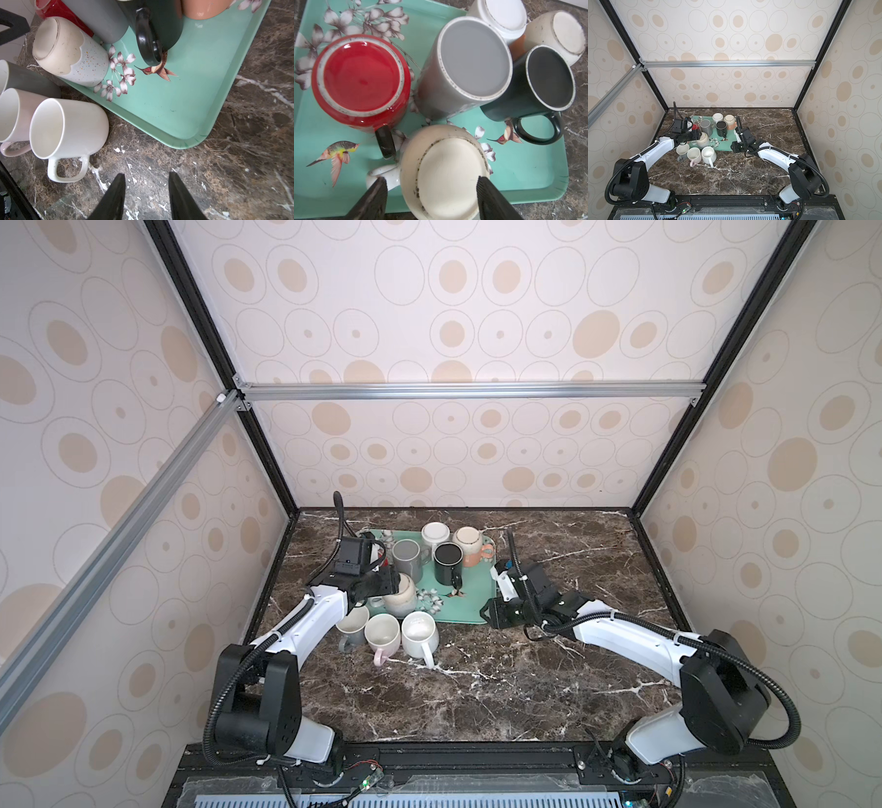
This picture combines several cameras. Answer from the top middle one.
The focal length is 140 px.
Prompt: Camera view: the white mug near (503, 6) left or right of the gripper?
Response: Confirmed: right.

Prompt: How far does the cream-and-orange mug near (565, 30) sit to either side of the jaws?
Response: 19.4 cm to the right to line up with the cream-and-orange mug near (565, 30).

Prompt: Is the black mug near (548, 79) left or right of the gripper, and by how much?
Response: 14.3 cm to the right, roughly.

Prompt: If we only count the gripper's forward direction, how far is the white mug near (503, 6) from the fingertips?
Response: Looks like 16.5 cm.

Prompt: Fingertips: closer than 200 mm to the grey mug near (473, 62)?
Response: yes

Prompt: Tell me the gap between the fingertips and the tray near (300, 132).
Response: Looks like 18.1 cm.

